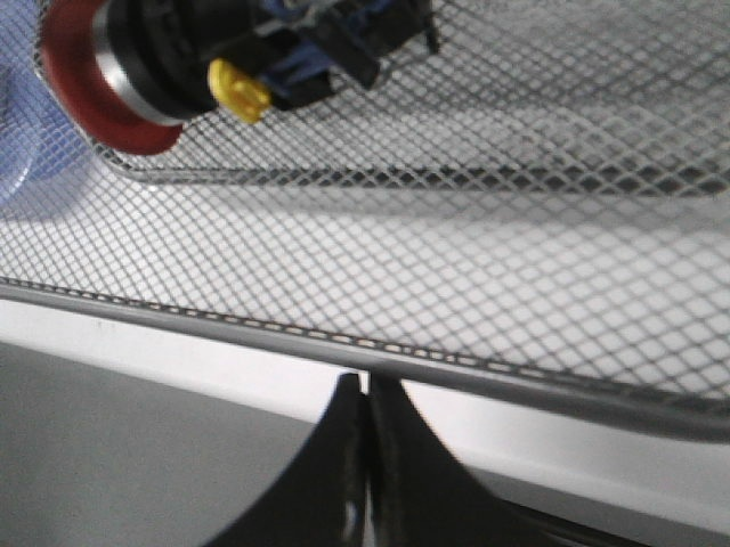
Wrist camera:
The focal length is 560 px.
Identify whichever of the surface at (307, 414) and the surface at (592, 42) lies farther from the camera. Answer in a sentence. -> The surface at (307, 414) is deeper.
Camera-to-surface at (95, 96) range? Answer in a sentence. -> I'd say 6.4 inches.
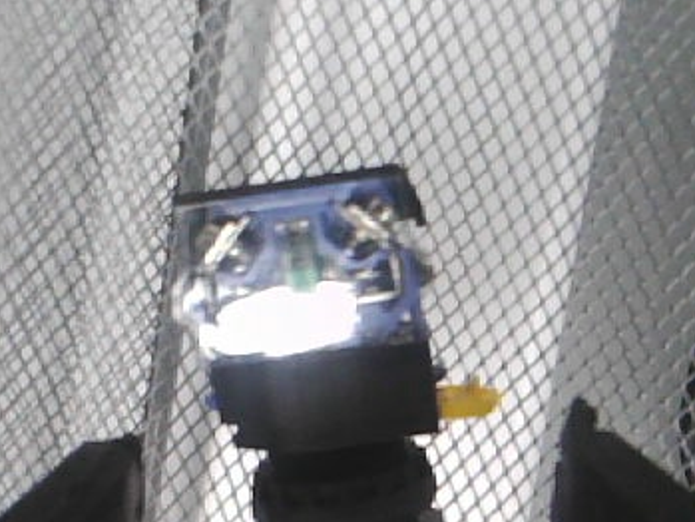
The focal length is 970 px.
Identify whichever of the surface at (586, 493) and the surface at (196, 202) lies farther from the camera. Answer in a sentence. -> The surface at (196, 202) is deeper.
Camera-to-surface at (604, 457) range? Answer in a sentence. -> I'd say 4.1 inches.
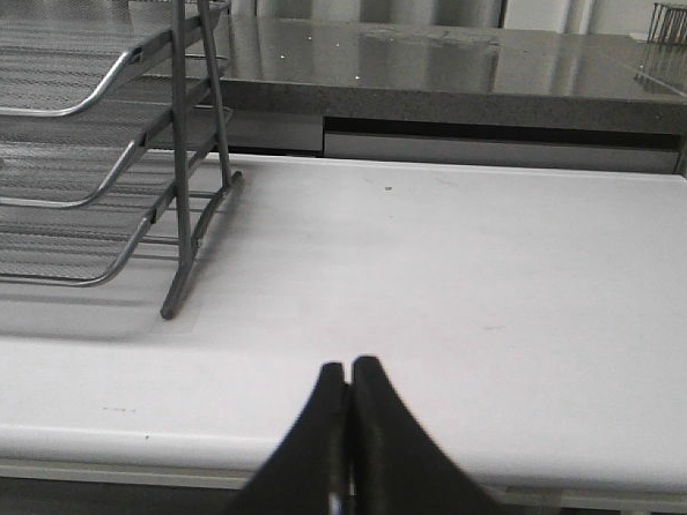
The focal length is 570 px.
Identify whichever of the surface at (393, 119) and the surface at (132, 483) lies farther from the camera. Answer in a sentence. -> The surface at (393, 119) is deeper.
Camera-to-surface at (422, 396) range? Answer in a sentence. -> I'd say 14.6 inches.
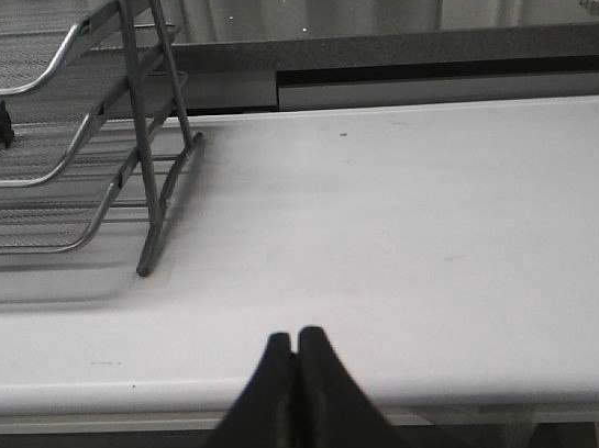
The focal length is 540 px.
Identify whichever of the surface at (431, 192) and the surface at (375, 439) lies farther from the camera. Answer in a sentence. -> The surface at (431, 192) is deeper.
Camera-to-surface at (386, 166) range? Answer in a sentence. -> I'd say 22.8 inches.
